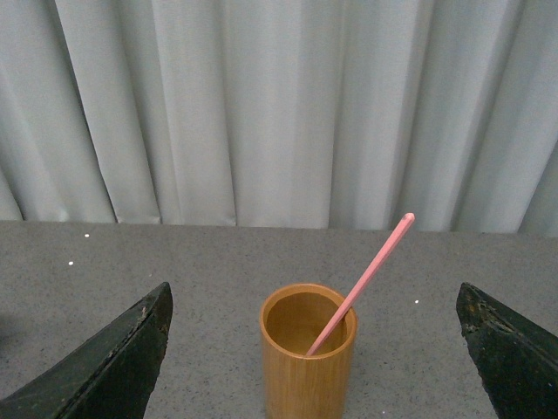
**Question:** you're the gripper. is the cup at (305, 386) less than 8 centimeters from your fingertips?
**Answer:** Nope.

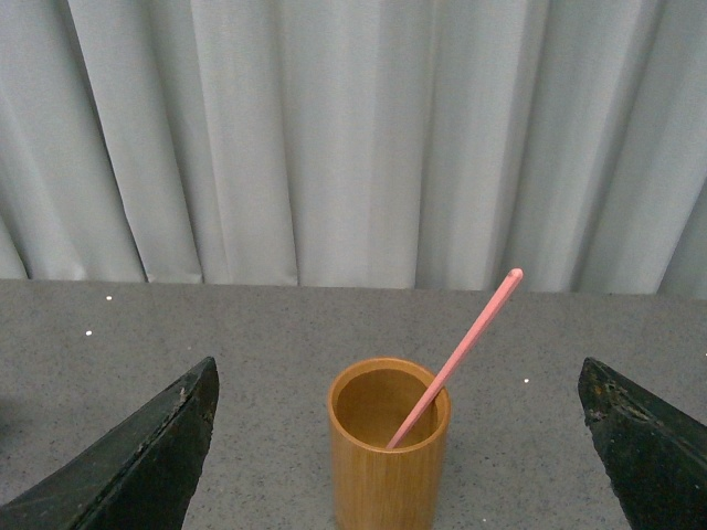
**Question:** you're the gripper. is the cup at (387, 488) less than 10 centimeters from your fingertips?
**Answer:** Nope.

